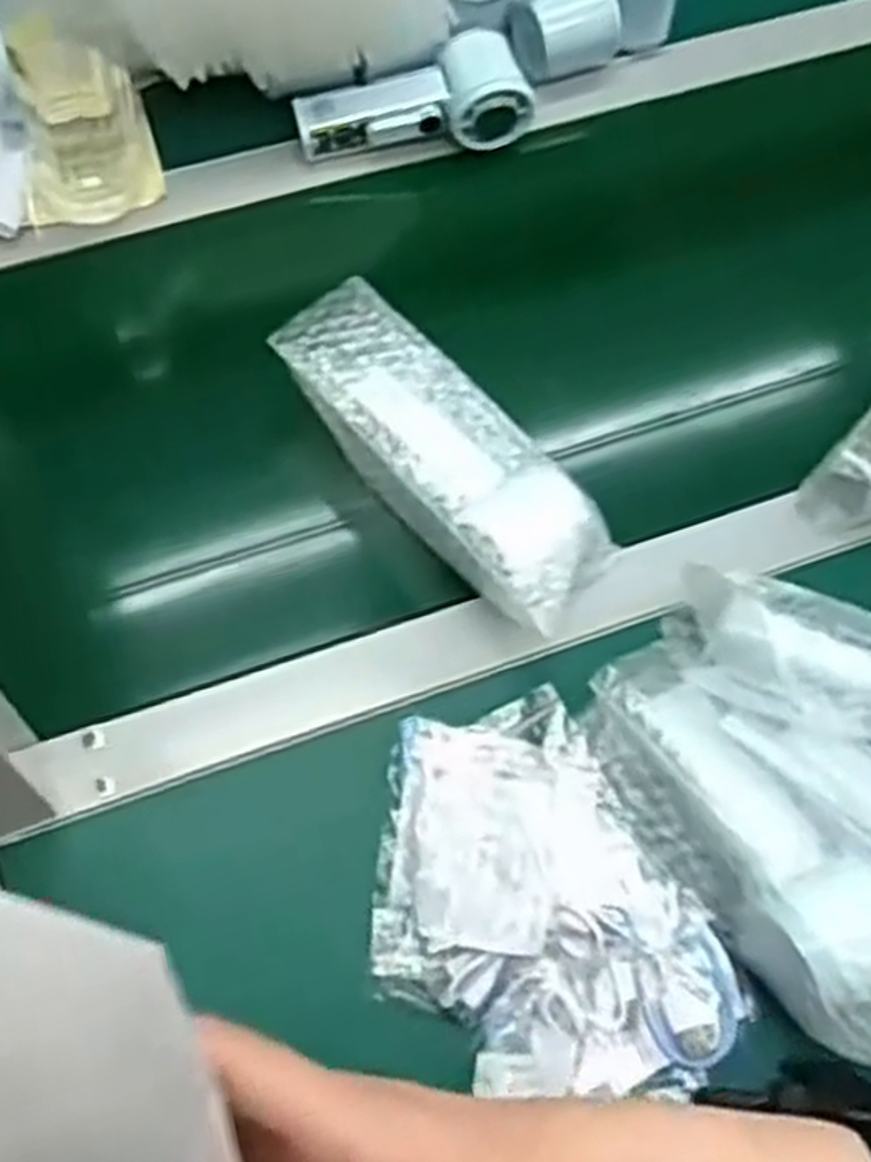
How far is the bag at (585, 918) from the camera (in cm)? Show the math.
Opposite edges: (552, 685), (552, 1097)
Physical size ≈ 19.3 cm
Size in pixels = 1097 - 685 = 412 px
Focal length ≈ 1140 px
Depth = focal length * physical size / size in pixels = 1140 * 19.3 / 412 = 53.4 cm
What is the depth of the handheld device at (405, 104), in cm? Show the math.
Opposite edges: (308, 159), (524, 73)
Physical size ≈ 15.4 cm
Size in pixels = sqrt((524 - 308)^2 + (159 - 73)^2) = 232 px
Depth = focal length * physical size / size in pixels = 1140 * 15.4 / 232 = 75.7 cm
